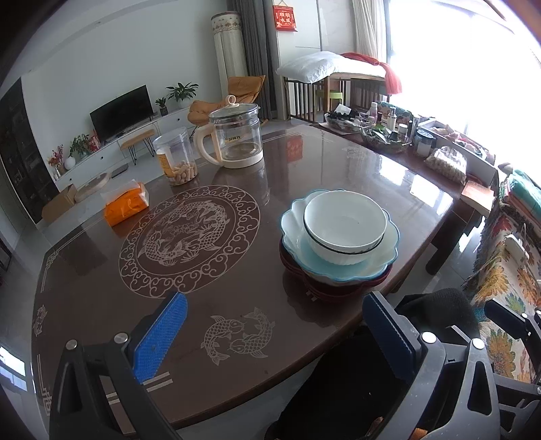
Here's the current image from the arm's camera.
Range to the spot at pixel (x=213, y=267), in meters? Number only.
0.367
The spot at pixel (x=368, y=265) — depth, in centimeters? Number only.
24.7
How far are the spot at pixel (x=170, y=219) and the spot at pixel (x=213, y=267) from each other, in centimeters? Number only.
20.7
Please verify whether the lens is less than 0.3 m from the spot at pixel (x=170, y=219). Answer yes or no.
no
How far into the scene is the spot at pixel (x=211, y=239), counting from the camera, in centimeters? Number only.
41.6
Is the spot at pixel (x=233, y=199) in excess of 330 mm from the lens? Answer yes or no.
yes
